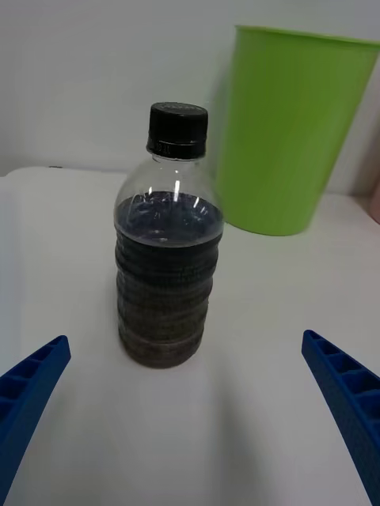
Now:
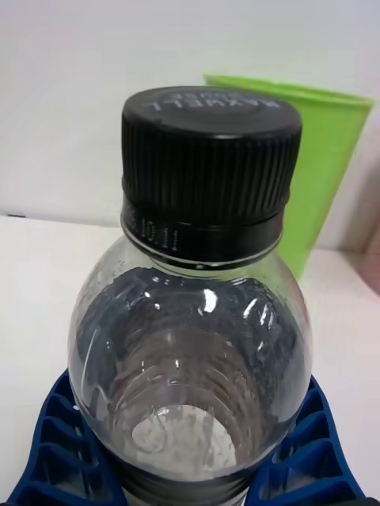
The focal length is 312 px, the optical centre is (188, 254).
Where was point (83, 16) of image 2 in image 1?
out of view
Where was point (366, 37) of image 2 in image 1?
out of view
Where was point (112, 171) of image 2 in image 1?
[146, 122]
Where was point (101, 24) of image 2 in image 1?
out of view
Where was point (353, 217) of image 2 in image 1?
[363, 163]
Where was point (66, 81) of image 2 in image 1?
[106, 38]
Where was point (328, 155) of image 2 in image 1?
[342, 92]
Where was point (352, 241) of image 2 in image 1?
[362, 186]
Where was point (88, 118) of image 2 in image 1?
[125, 72]
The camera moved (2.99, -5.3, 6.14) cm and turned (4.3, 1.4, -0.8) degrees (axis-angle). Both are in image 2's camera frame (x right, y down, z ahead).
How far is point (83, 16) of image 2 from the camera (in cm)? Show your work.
Match in image 1: out of view, so can't triangulate
Depth by eye ~ 33.8 cm
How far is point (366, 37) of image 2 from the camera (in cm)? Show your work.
Match in image 1: out of view, so can't triangulate
Depth by eye ~ 35.3 cm
